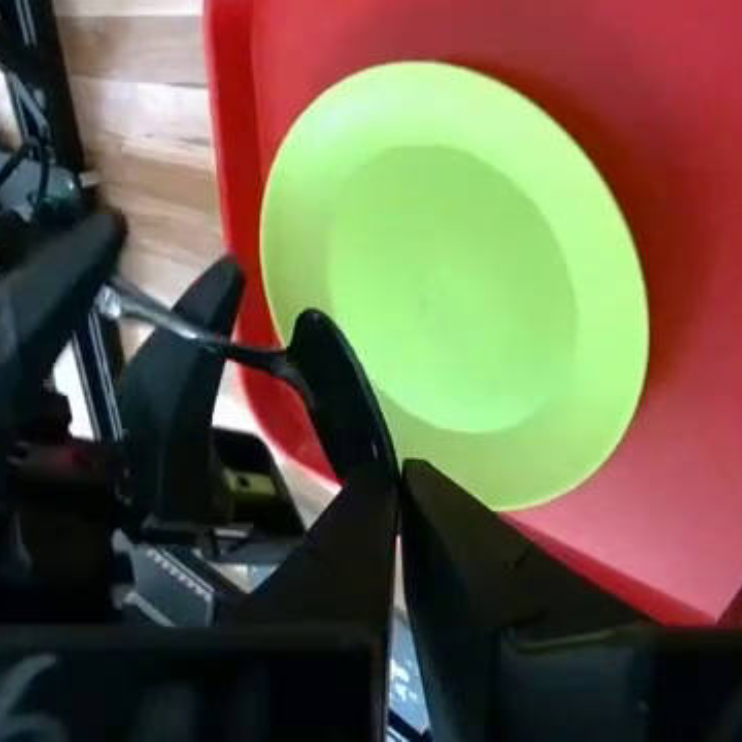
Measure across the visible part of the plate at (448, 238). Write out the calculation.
True span ≈ 23.6 cm
Opposite edges: (302, 116), (623, 431)
Span in the image = sqrt((623 - 302)^2 + (431 - 116)^2) = 450 px
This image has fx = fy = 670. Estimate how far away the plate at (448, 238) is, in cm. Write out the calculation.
Depth = focal length * true span / span in the image = 670 * 23.6 / 450 = 35.1 cm
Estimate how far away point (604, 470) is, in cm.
35.7
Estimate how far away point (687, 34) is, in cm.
25.4
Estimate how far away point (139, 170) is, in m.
0.543
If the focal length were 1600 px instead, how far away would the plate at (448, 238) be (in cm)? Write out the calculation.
Depth = focal length * true span / span in the image = 1600 * 23.6 / 450 = 83.9 cm
